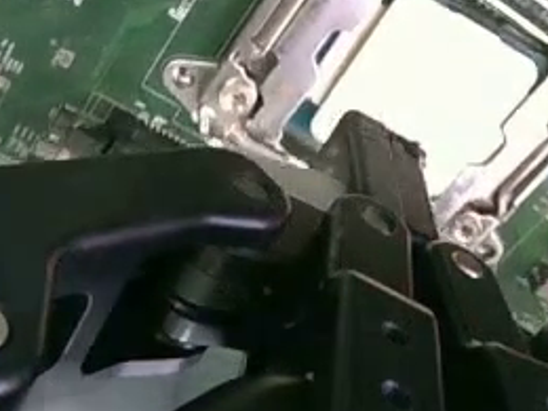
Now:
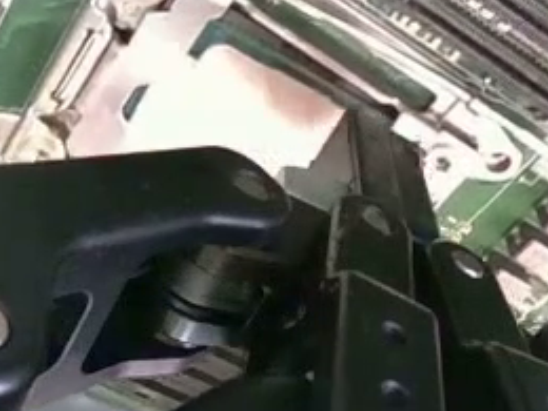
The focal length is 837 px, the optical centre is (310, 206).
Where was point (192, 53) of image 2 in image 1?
[385, 0]
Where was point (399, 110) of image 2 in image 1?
out of view
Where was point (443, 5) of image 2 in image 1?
out of view
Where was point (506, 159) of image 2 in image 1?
out of view
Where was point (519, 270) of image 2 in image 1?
out of view
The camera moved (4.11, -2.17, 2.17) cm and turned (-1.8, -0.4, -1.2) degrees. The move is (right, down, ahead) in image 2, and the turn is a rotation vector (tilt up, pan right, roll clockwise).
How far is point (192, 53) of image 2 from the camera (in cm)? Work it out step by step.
Match in image 1: (385, 0)
Lens distortion: small
Corrected for the turn = (385, 0) rotated by (1.8, 0.4, 1.2) degrees = (396, -27)
Parallax in x = 396 - 192 = 204 px
Pixels from centre = 396 - 310 = 86 px
Depth = (focal length * move right - pixels from centre * move ahead) / parallax = (837 * 4.11 - 86 * 2.17) / 204 = (3440.07 - 186.62) / 204 = 3253.45 / 204 = 15.9 cm
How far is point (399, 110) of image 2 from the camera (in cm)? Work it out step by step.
Match in image 1: out of view, so can't triangulate
Depth ≈ 17.0 cm
